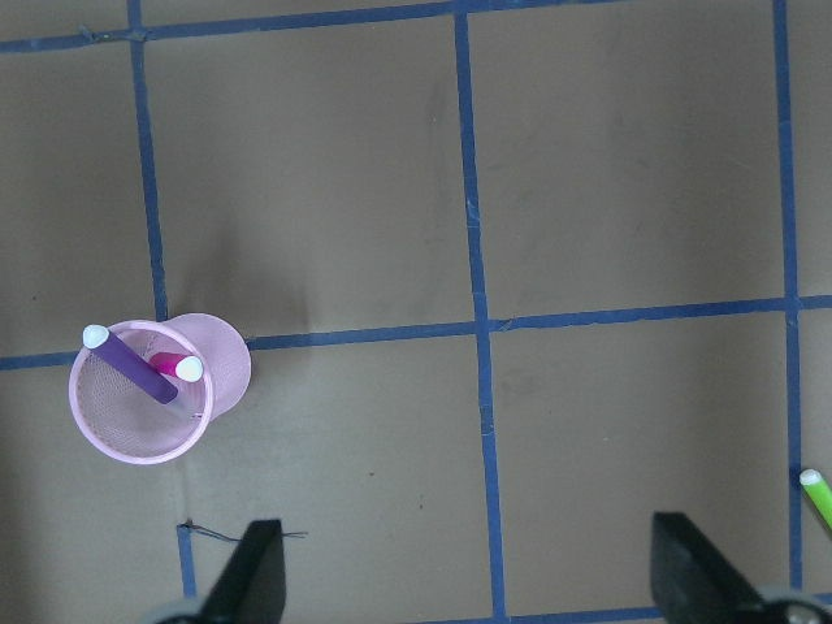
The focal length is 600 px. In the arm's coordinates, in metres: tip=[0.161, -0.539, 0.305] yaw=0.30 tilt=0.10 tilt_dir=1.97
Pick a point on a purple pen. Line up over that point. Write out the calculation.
Purple pen: pixel (131, 364)
Spot straight below the gripper: (439, 381)
Error right in the picture ≈ -0.194 m
Error up in the picture ≈ 0.026 m
Picture right, in the arm's axes = (cos(yaw), sin(yaw)) = (cos(0.30), sin(0.30)) = (0.955, 0.296)
Picture up, in the arm's axes = (-sin(yaw), cos(yaw)) = (-0.296, 0.955)
Move = error right × picture right + error up × picture up = -0.194 × (0.955, 0.296) + 0.026 × (-0.296, 0.955) = (-0.193, -0.033) m
Goal = tip + move = (0.161, -0.539) + (-0.193, -0.033) = (-0.032, -0.572) m
Length of the move = √((-0.193)² + (-0.033)²) = 0.196 m
Lined up to begin with (within 0.02 m)? 0.196 ≥ 0.02, so no
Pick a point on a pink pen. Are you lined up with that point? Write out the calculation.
Pink pen: pixel (167, 364)
Spot straight below the gripper: (439, 381)
Error right in the picture ≈ -0.180 m
Error up in the picture ≈ 0.024 m
Picture right, in the arm's axes = (cos(yaw), sin(yaw)) = (cos(0.30), sin(0.30)) = (0.955, 0.296)
Picture up, in the arm's axes = (-sin(yaw), cos(yaw)) = (-0.296, 0.955)
Move = error right × picture right + error up × picture up = -0.180 × (0.955, 0.296) + 0.024 × (-0.296, 0.955) = (-0.179, -0.030) m
Goal = tip + move = (0.161, -0.539) + (-0.179, -0.030) = (-0.018, -0.569) m
Length of the move = √((-0.179)² + (-0.030)²) = 0.181 m
Lined up (within 0.02 m)? 0.181 ≥ 0.02, so no
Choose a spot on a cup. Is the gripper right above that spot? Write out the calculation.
Cup: pixel (122, 434)
Spot straight below the gripper: (439, 381)
Error right in the picture ≈ -0.209 m
Error up in the picture ≈ -0.021 m
Picture right, in the arm's axes = (cos(yaw), sin(yaw)) = (cos(0.30), sin(0.30)) = (0.955, 0.296)
Picture up, in the arm's axes = (-sin(yaw), cos(yaw)) = (-0.296, 0.955)
Move = error right × picture right + error up × picture up = -0.209 × (0.955, 0.296) + (-0.021) × (-0.296, 0.955) = (-0.193, -0.082) m
Goal = tip + move = (0.161, -0.539) + (-0.193, -0.082) = (-0.032, -0.621) m
Length of the move = √((-0.193)² + (-0.082)²) = 0.210 m
Lined up (within 0.02 m)? 0.210 ≥ 0.02, so no
